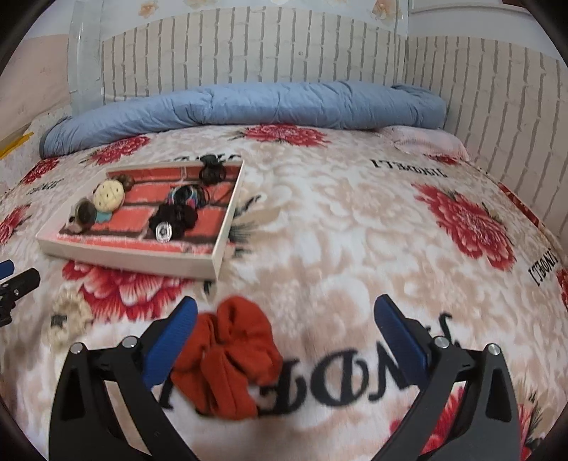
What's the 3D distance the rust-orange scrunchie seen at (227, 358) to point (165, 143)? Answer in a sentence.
The rust-orange scrunchie seen at (227, 358) and point (165, 143) sit about 64 centimetres from each other.
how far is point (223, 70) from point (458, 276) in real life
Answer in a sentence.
Taking depth into account, point (458, 276) and point (223, 70) are 126 centimetres apart.
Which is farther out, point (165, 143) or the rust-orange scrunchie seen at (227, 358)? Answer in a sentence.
Of the two, point (165, 143) and the rust-orange scrunchie seen at (227, 358), the farther is point (165, 143).
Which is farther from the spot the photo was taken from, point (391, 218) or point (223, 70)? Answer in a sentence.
From the camera's viewpoint, the farther of point (391, 218) and point (223, 70) is point (223, 70).
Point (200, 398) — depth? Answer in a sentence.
From where the picture was taken, point (200, 398) is about 10 centimetres away.
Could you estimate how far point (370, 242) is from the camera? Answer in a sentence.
The range from the camera to point (370, 242) is 26 centimetres.
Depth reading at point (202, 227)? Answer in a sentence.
Point (202, 227) appears at a camera distance of 27 centimetres.
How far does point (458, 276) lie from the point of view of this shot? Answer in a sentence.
The camera is separated from point (458, 276) by 22 centimetres.
